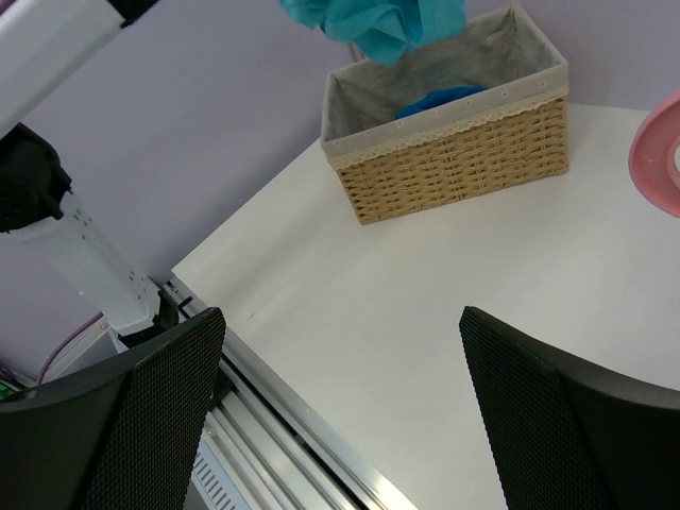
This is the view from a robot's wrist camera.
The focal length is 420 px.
Nearer to camera: point (499,22), or point (261,210)? -> point (499,22)
Nearer to camera: point (342,199), or point (28,147)? -> point (28,147)
Nearer to camera: point (601,290), or point (45,123)? -> point (601,290)
Give me the range from the camera to point (511,68). Answer in centimeters. -> 74.6 cm
Please estimate how far point (499,22) lies from point (261,210). Answer in centimeters. -> 56.8 cm
